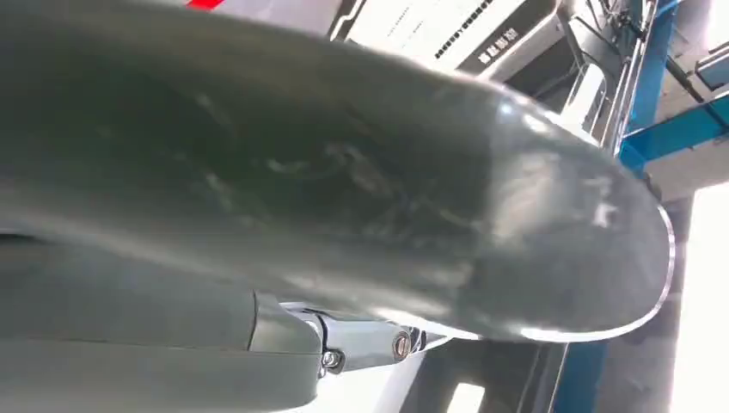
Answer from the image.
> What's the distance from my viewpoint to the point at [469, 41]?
216.3 in.
